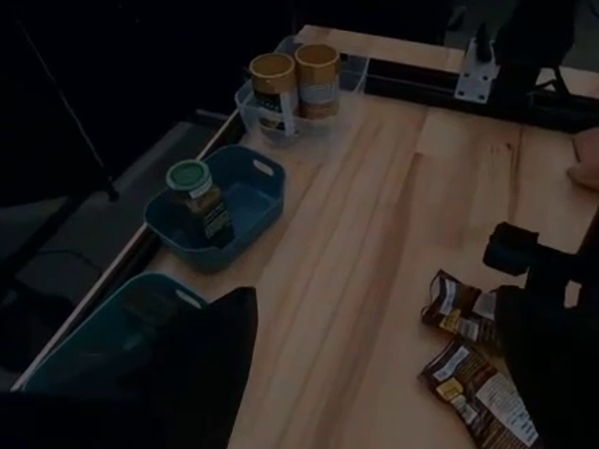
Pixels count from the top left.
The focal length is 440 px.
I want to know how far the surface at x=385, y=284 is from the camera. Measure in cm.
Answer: The camera is 47.6 cm from the surface at x=385, y=284.
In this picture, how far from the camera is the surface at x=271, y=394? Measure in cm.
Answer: Depth: 41.0 cm.
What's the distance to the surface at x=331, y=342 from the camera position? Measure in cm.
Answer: Depth: 43.8 cm.
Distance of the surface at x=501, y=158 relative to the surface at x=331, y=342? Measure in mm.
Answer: About 365 mm.
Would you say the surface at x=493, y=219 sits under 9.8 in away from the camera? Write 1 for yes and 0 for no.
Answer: 0
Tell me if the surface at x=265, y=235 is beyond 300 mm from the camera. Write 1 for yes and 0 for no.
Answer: 1
